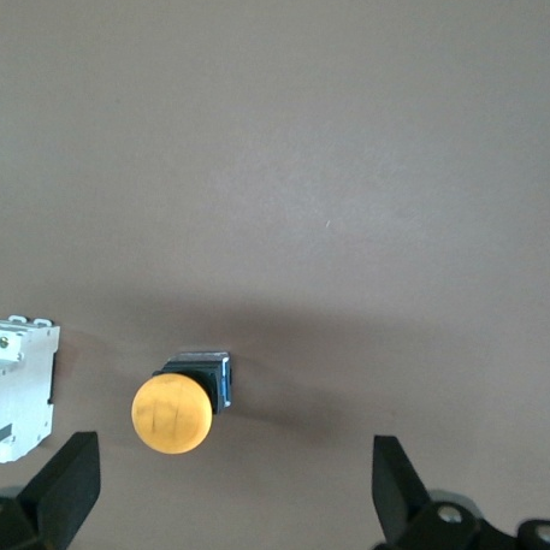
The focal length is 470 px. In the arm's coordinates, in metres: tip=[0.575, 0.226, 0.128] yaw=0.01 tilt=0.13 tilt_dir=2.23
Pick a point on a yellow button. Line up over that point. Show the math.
Yellow button: pixel (173, 410)
Going straight down, the gripper lands at: (269, 369)
Gap right in the picture ≈ -0.040 m
Gap up in the picture ≈ -0.005 m
Picture right, in the arm's axes = (cos(yaw), sin(yaw)) = (cos(0.01), sin(0.01)) = (1.000, 0.010)
Picture up, in the arm's axes = (-sin(yaw), cos(yaw)) = (-0.010, 1.000)
Move = gap right × picture right + gap up × picture up = -0.040 × (1.000, 0.010) + (-0.005) × (-0.010, 1.000) = (-0.040, -0.005) m
New position = tip + move = (0.575, 0.226) + (-0.040, -0.005) = (0.535, 0.221) m
Distance to move = √((-0.040)² + (-0.005)²) = 0.040 m
Already lined up (within 0.02 m)? 0.040 ≥ 0.02, so no
